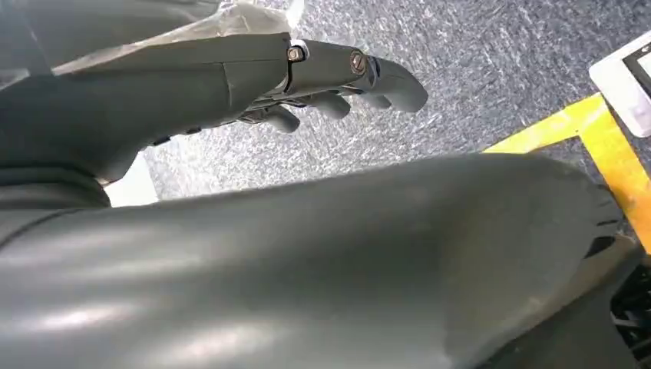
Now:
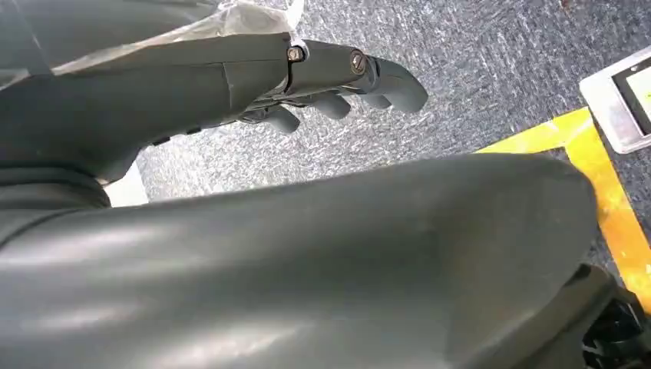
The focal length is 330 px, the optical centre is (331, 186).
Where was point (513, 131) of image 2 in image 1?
[524, 125]
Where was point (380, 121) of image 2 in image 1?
[388, 126]
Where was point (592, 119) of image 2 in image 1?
[606, 105]
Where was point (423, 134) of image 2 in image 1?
[432, 135]
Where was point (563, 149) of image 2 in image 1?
[578, 138]
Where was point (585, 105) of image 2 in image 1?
[597, 91]
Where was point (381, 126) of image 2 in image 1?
[389, 132]
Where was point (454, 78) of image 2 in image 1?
[460, 77]
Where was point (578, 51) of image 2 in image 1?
[584, 38]
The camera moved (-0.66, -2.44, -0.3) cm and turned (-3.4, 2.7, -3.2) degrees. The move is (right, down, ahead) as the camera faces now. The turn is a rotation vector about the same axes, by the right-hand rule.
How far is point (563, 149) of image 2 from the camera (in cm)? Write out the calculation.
Same point in image 1: (578, 138)
Lens distortion: small
Without the rotation = (578, 138) rotated by (3.4, -2.7, 3.2) degrees = (559, 133)
Shift in y = 133 - 149 = -16 px
Pixels from centre = 133 - 186 = -53 px
Depth = (focal length × move down - pixels from centre × move ahead) / shift = (330 × (-2.44) - (-53) × (-0.3)) / (-16) = (-805.2 - 15.9) / (-16) = -821.1 / (-16) = 51.3 cm
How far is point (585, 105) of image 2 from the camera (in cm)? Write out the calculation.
Same point in image 1: (597, 91)
Lens distortion: small
Without the rotation = (597, 91) rotated by (3.4, -2.7, 3.2) degrees = (582, 88)
Shift in y = 88 - 105 = -17 px
Pixels from centre = 88 - 186 = -98 px
Depth = (focal length × move down - pixels from centre × move ahead) / shift = (330 × (-2.44) - (-98) × (-0.3)) / (-17) = (-805.2 - 29.4) / (-17) = -834.6 / (-17) = 49.1 cm
